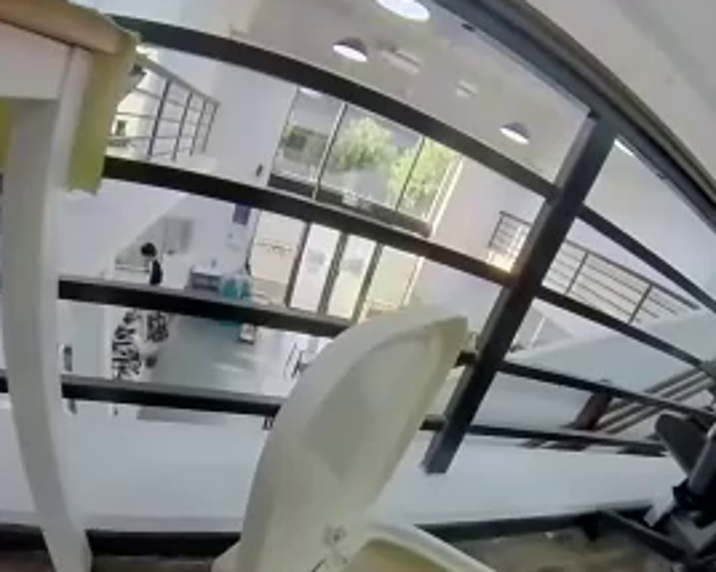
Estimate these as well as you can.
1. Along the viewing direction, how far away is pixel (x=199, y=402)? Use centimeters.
68.6 centimeters
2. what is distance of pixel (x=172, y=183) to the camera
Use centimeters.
57.4 centimeters
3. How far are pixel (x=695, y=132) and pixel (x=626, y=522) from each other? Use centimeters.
604.8 centimeters
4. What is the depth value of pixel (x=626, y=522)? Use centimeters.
83.1 centimeters
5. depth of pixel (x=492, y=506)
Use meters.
0.813 meters
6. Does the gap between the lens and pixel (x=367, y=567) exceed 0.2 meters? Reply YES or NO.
YES
